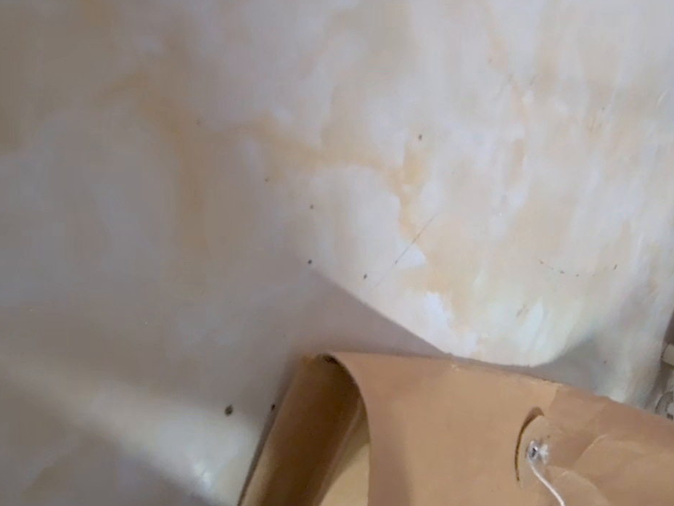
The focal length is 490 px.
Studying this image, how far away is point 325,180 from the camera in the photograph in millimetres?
75

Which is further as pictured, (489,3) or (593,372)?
(593,372)

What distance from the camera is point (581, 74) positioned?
12.5cm

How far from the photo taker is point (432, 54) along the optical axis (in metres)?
0.085

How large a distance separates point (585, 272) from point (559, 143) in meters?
0.058

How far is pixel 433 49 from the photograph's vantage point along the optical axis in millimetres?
85

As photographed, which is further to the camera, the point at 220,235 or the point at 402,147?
the point at 402,147

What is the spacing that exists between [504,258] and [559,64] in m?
0.042

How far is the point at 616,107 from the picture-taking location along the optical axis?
0.476ft

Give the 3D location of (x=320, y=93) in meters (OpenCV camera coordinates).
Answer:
(-0.002, -0.020, 0.071)

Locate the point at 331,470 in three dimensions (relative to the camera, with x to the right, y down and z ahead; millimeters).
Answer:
(-1, 37, 85)

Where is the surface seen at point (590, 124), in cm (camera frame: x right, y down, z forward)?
(6.8, -3.2, 13.7)

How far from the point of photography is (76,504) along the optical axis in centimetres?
5.9

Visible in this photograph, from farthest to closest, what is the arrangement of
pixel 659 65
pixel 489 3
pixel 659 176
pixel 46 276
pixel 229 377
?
1. pixel 659 176
2. pixel 659 65
3. pixel 489 3
4. pixel 229 377
5. pixel 46 276

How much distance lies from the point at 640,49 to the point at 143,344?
0.153 m

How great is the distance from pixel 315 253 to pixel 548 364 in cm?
12.5

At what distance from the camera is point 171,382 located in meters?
0.064

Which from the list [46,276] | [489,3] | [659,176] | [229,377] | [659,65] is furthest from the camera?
[659,176]

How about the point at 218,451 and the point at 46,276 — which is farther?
the point at 218,451

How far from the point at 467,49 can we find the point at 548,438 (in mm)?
99

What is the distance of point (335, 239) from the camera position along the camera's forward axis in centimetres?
8.0

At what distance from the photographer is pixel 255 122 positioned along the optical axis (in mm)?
64

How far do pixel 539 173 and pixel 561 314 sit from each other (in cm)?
5.9
